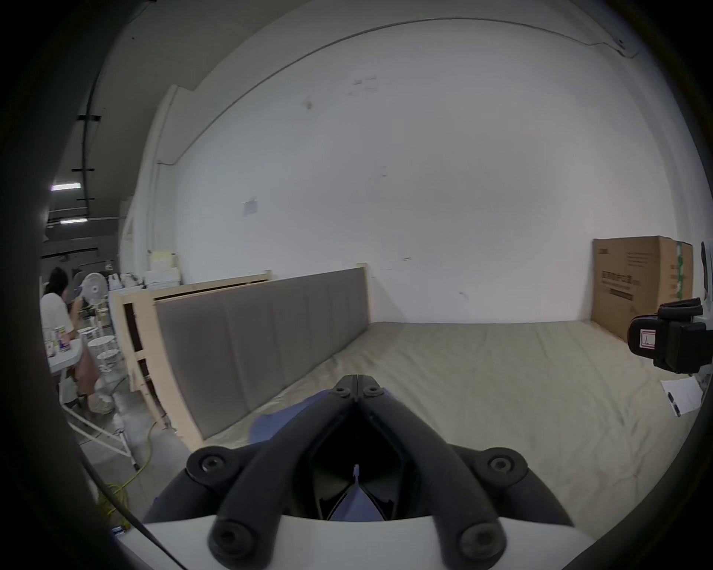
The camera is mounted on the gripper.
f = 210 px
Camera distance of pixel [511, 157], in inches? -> About 34.1 inches
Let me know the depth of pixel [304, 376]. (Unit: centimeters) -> About 71.0 centimeters
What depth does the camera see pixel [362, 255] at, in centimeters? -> About 136.8 centimeters
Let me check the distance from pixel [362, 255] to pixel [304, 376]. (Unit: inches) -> About 34.5 inches
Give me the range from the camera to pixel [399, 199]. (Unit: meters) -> About 1.215 meters
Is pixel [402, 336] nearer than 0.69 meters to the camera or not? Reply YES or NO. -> NO
